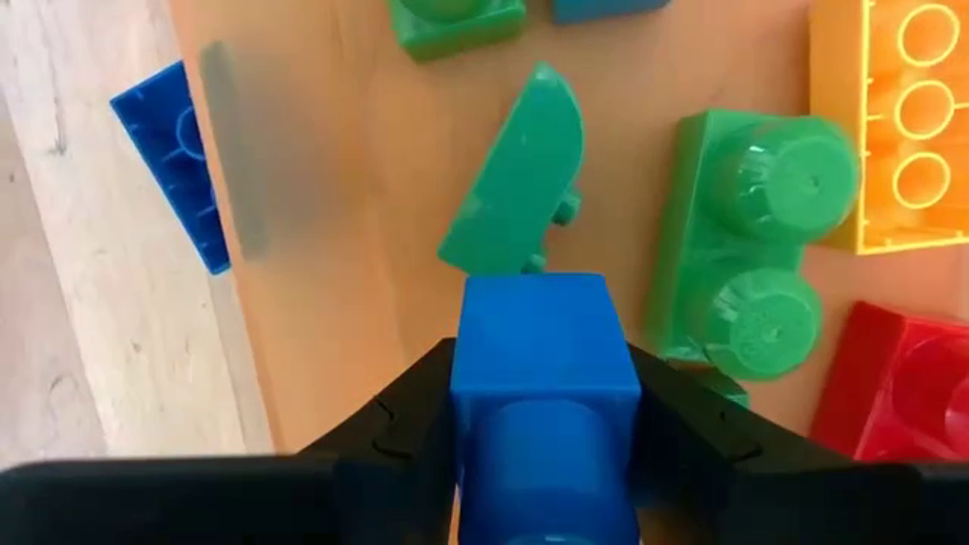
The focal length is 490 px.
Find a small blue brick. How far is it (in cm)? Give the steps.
Pixel: (547, 385)
Edge pixels: (456, 408), (638, 408)
Size in the image = 638 - 456 = 182 px
True size ≈ 2.9 cm
Distance from the camera = focal length · true size / size in the image = 490 · 2.9 / 182 = 7.8 cm
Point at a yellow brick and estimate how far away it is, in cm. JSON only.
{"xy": [894, 123], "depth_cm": 11.1}
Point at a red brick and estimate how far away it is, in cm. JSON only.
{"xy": [901, 401], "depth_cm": 12.5}
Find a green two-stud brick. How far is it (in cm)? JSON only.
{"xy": [757, 249], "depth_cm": 11.7}
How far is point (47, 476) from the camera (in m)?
0.035
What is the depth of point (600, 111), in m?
0.130
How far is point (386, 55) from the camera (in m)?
0.129
